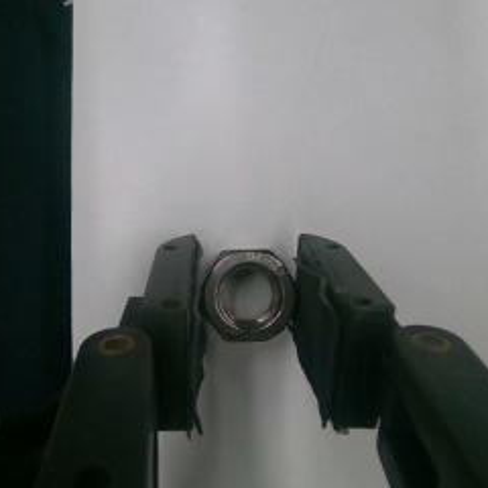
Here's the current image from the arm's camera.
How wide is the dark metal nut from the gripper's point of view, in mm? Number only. 18
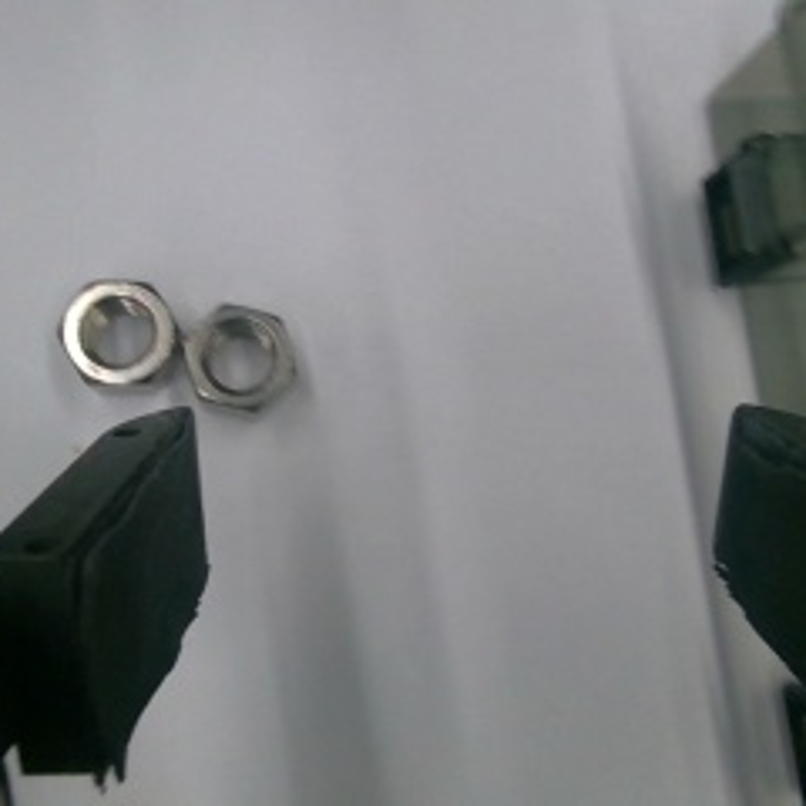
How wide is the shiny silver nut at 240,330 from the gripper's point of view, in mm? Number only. 21
